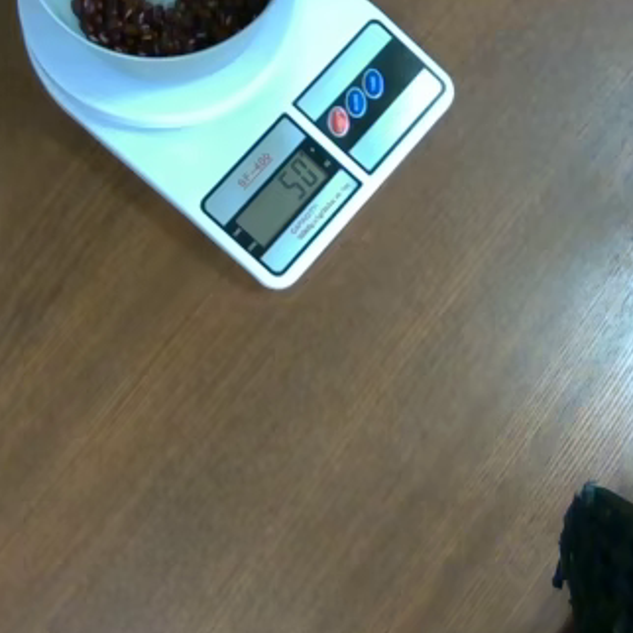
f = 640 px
Question: To grab the display, do I steer left or right?
Answer: right

Question: I need to know whether the scale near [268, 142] is less than 400 millimeters from the hand's fingertips. (Y/N)
Answer: Y

Question: Say the depth of the display. Give it in millimeters. A rough figure will do. Just the number.
Answer: 331

